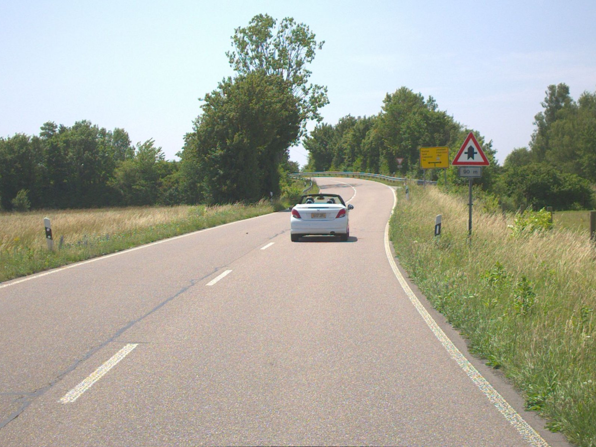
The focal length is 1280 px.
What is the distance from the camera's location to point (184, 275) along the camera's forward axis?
23.1 m

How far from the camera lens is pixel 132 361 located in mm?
11784

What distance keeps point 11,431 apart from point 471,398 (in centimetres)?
358

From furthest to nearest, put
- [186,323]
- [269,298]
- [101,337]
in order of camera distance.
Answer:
[269,298] > [186,323] > [101,337]

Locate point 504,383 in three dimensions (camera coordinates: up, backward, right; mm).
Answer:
(-1325, -10644, 1723)

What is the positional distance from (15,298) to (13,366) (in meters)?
7.25

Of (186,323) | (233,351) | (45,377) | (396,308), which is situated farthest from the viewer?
(396,308)

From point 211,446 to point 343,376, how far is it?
3.22 metres

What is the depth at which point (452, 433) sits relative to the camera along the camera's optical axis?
8338 mm

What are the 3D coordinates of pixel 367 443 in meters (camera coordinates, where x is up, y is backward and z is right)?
(-1.37, -7.98, 0.44)

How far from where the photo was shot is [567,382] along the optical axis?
30.9 ft

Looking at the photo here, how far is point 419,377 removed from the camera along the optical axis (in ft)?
35.7

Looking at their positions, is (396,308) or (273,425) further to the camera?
(396,308)

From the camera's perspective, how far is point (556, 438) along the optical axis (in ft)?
27.2

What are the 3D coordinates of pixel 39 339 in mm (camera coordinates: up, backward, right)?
(-1214, -13443, -2721)

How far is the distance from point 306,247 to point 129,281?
11.6 meters

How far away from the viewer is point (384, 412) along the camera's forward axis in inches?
364

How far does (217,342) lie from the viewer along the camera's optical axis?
43.7ft

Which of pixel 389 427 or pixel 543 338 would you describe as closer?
pixel 389 427

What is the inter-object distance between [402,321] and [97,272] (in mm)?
9552

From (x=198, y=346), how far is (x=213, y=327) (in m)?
1.88

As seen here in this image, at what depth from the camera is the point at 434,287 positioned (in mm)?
19702
